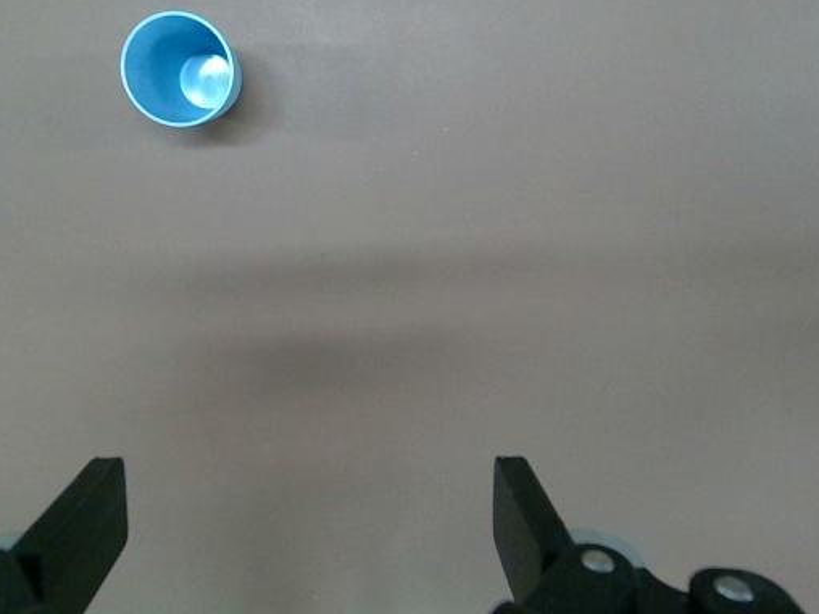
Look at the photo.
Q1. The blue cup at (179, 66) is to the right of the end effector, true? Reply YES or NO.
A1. NO

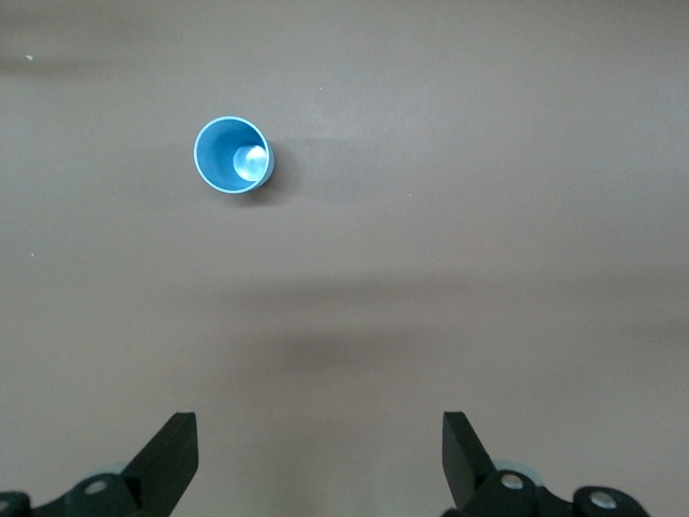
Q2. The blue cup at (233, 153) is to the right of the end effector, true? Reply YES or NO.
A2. NO

